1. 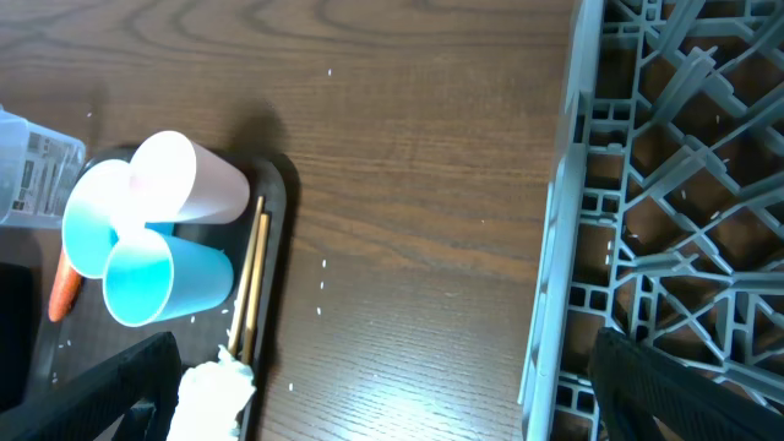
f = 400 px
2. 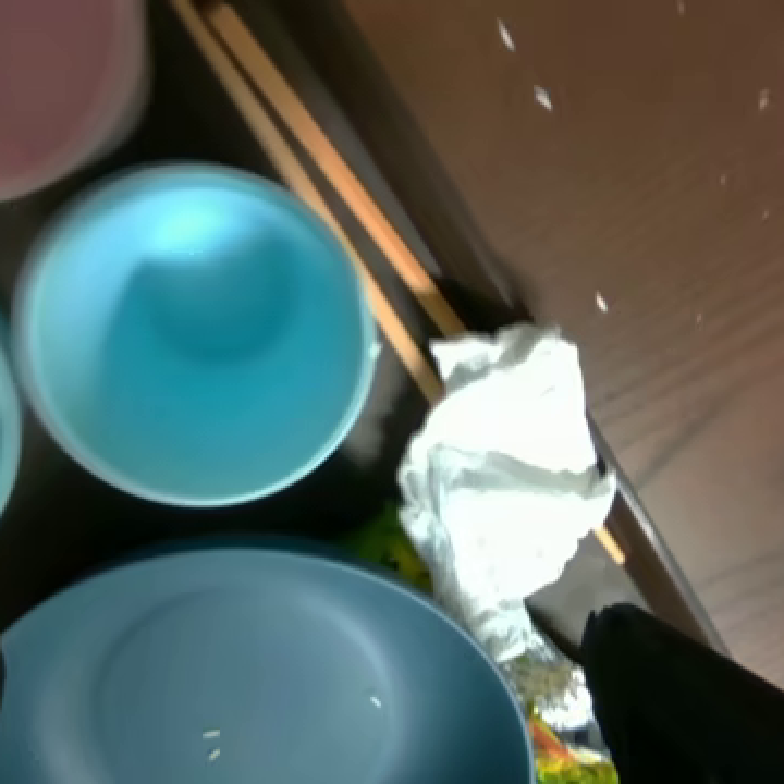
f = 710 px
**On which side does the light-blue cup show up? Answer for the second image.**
left

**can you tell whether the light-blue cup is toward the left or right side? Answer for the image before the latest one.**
left

